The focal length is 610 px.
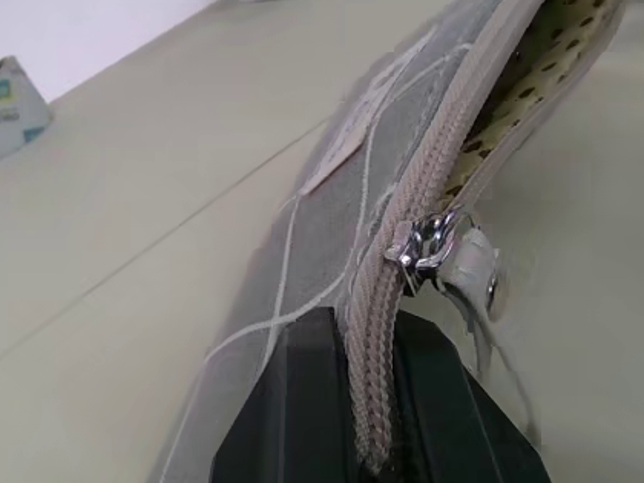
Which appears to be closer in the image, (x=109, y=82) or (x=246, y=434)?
(x=246, y=434)

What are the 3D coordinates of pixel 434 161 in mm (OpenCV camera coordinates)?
(16, -11, 90)

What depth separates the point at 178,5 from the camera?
25.39 inches

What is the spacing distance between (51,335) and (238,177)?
11.6cm

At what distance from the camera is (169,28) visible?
645 mm

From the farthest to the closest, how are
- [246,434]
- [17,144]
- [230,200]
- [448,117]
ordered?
[17,144] > [230,200] > [448,117] > [246,434]

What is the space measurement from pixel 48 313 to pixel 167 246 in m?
0.06

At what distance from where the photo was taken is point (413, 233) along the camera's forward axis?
8.1 cm

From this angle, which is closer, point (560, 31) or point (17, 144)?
point (560, 31)

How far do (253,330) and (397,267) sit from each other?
0.07 m

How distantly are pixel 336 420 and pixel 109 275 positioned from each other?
0.23 meters

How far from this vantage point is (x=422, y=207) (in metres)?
0.09

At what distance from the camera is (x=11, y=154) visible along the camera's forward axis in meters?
0.49

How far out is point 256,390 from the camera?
7.1cm

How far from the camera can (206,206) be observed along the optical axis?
0.960 ft

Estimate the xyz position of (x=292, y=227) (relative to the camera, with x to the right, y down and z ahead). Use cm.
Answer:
(-0.8, -0.3, 14.9)

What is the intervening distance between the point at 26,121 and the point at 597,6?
0.48 meters

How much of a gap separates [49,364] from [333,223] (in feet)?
0.55

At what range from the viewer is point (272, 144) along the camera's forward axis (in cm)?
32.0

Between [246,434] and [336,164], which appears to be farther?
[336,164]

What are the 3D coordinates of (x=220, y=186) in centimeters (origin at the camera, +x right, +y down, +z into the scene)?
(-5.1, -2.7, 30.3)

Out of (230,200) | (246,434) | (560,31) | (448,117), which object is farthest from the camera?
(230,200)

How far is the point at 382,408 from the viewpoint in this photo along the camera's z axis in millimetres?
70
